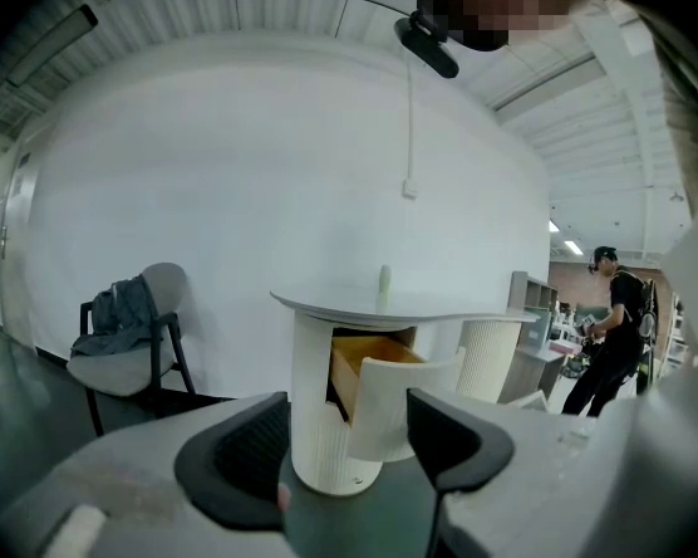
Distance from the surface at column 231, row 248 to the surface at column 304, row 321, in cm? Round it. 60 cm or so.
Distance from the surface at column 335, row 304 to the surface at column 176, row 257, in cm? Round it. 88 cm or so.
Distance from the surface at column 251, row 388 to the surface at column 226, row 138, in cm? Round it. 130 cm or so.
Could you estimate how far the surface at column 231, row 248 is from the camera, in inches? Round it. Maybe 31 in.
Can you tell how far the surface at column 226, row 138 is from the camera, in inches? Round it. It's roughly 29 in from the lens.
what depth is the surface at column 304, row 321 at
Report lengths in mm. The surface at column 304, row 321 sits about 454 mm away.
